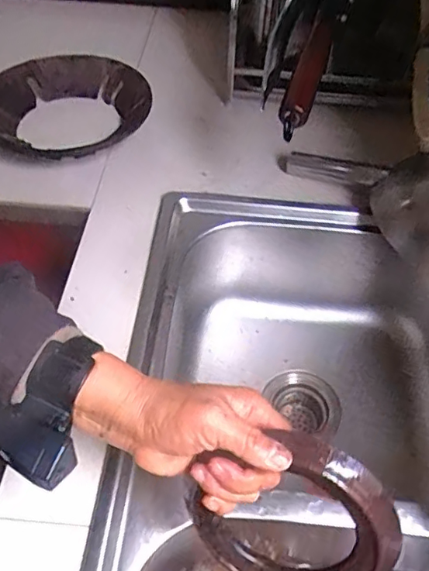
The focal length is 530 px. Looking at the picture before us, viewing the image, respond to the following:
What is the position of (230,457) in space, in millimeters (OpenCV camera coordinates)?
(10, 114, 350)

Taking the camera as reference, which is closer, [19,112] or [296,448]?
[296,448]

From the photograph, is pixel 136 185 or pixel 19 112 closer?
pixel 136 185

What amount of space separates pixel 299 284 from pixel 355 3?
1.277ft

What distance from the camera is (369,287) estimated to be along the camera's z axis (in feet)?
2.582

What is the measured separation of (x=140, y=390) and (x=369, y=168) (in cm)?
48.0

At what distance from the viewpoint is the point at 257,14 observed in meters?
0.754

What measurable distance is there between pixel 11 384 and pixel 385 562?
27.9cm

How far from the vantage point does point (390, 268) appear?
0.733 m

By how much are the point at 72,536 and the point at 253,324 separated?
16.54 inches

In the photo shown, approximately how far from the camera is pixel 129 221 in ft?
2.276

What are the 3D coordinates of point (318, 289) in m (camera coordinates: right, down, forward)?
(0.162, 0.006, 0.816)

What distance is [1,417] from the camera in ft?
1.163

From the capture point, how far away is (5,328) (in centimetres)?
35.7

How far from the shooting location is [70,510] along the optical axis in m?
0.466

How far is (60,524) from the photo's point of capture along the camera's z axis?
0.460 metres

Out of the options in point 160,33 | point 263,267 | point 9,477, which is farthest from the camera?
point 160,33

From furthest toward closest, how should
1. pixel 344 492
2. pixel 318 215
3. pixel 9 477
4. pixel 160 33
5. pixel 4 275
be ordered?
pixel 160 33 > pixel 318 215 > pixel 9 477 > pixel 4 275 > pixel 344 492

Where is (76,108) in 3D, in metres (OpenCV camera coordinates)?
(-0.221, -0.285, 0.843)

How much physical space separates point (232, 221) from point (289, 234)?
8.7cm

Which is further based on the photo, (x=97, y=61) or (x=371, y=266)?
(x=97, y=61)

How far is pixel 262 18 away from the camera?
2.438ft

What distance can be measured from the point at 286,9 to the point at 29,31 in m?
0.598
